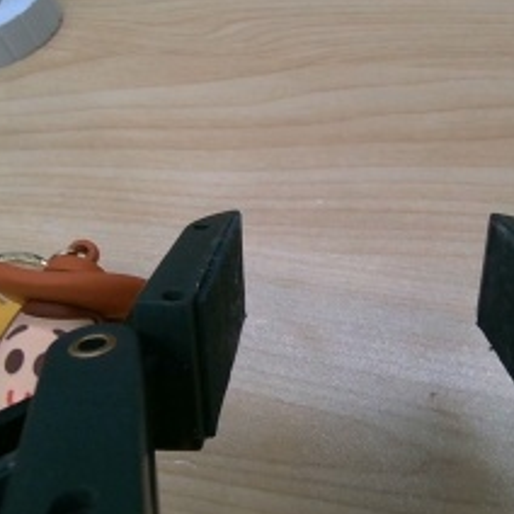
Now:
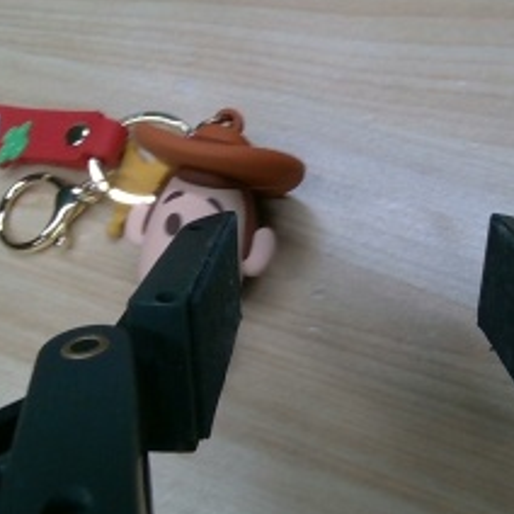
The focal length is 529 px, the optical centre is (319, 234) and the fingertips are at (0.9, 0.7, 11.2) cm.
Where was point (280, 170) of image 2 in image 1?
[132, 293]
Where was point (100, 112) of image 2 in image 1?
out of view
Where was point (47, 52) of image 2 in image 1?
out of view
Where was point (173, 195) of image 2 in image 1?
[16, 330]
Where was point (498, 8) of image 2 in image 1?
[346, 136]
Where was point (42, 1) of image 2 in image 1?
out of view
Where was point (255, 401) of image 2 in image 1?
out of view
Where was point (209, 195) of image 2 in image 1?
[55, 326]
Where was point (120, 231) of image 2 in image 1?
out of view
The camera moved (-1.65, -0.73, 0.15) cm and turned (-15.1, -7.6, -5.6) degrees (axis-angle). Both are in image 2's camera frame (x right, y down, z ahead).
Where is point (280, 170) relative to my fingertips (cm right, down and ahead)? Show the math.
Same point in image 1: (132, 293)
Lens distortion: small
Corrected for the turn = (132, 293) rotated by (15.1, 7.6, 5.6) degrees = (209, 138)
Disparity in x = 209 − 280 = -71 px
Pixels from centre = 209 − 319 = -110 px
Depth = (focal length × move right − pixels from centre × move ahead) / disparity = (529 × (-1.65) − (-110) × 0.15) / (-71) = (-872.85 − (-16.5)) / (-71) = -856.35 / (-71) = 12.1 cm
Right of the camera = (x − centre x) × depth / focal length = (280 − 319) × 12.1 / 529 = -0.9 cm
Down from the camera = (y − centre y) × depth / focal length = (170 − 234) × 12.1 / 529 = -1.5 cm
Offset = (right, down, depth) − fingertips = (-0.9, -1.5, 12.1) − (0.9, 0.7, 11.2) = (-1.8, -2.2, 0.9) cm
Between the fingers? maybe
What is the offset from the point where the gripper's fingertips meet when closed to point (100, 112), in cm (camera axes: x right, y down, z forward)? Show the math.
Same point in image 1: out of view, so can't triangulate
Depth by eye ≈ 15.0 cm
Right of the camera = (x − centre x) × depth / focal length = (100 − 319) × 15.0 / 529 = -6.2 cm
Down from the camera = (y − centre y) × depth / focal length = (112 − 234) × 15.0 / 529 = -3.5 cm
Offset = (right, down, depth) − fingertips = (-6.2, -3.5, 15.0) − (0.9, 0.7, 11.2) = (-7.1, -4.2, 3.8) cm
Between the fingers? no
